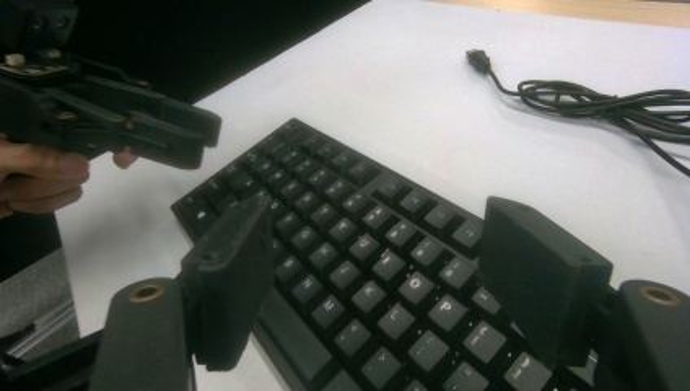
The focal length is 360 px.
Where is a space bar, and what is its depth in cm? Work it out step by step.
Pixel: (310, 359)
Edges: (280, 348), (307, 327)
Apparent span = √((307 - 280)² + (348 - 327)²) = 34 px
True span ≈ 1.6 cm
Distance = focal length × true span / apparent span = 360 × 1.6 / 34 = 16.9 cm
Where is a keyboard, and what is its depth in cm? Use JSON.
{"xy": [381, 318], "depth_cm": 16.5}
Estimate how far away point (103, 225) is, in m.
0.304
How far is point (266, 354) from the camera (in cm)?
18.9
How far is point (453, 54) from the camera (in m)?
0.361
